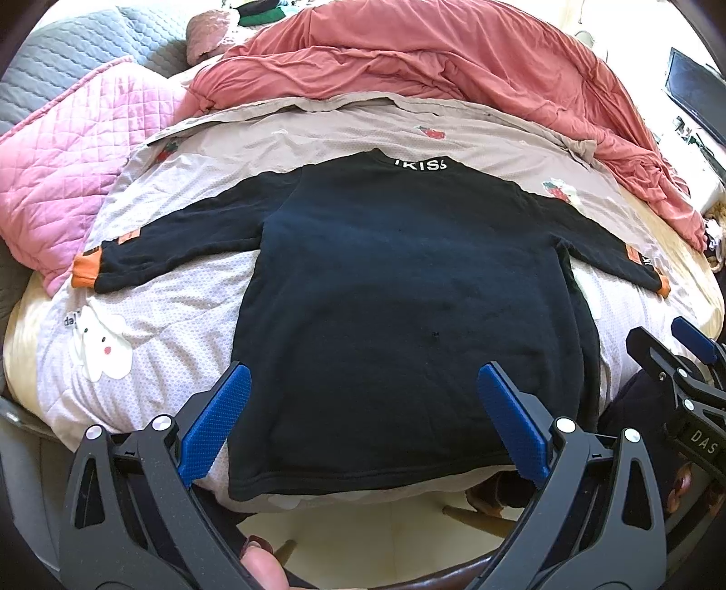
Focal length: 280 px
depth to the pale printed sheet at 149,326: 0.237 meters
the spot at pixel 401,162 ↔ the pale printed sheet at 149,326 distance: 0.433 meters
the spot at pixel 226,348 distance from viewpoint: 0.236 meters
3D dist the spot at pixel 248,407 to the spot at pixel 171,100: 0.792 meters
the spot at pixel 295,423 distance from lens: 0.205 meters
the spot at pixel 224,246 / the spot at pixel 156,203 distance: 0.222 meters
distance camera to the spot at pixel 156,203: 0.367 meters
